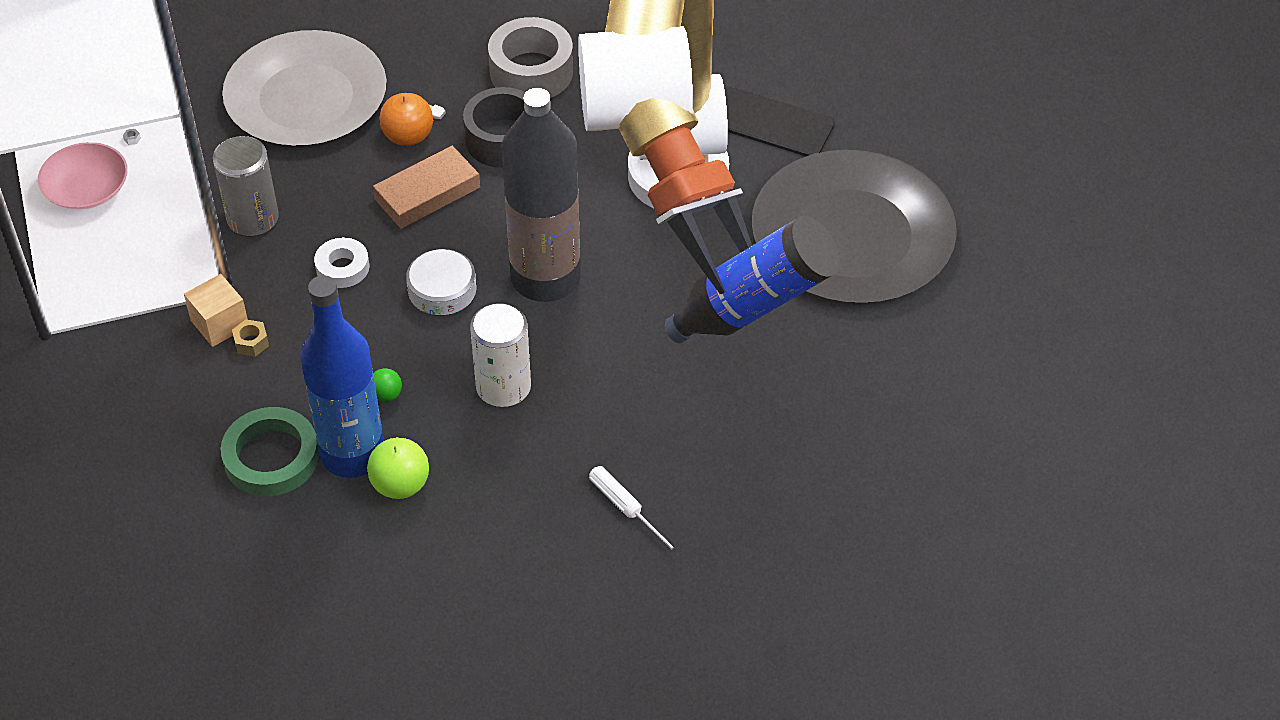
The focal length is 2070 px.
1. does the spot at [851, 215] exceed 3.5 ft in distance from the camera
yes
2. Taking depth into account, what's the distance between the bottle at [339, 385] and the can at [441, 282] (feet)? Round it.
1 ft
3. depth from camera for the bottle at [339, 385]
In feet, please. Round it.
7 ft
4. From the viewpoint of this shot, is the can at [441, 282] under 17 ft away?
yes
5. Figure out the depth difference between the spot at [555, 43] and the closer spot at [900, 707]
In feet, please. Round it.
2 ft
